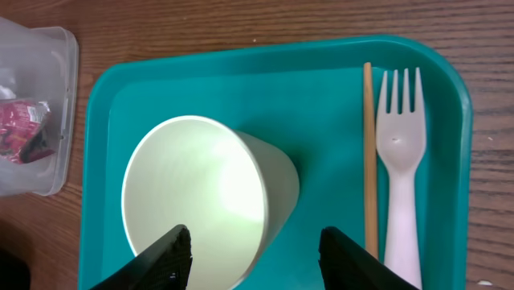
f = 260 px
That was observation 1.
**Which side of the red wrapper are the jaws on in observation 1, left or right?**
right

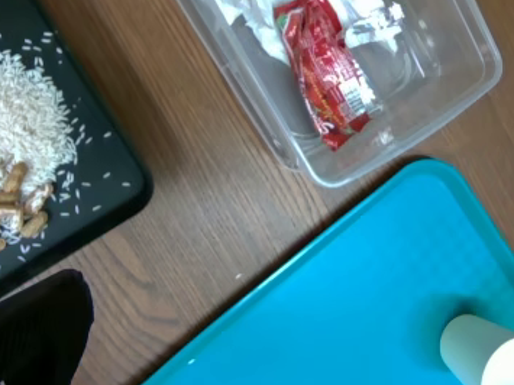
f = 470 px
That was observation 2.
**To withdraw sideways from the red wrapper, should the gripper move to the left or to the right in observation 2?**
left

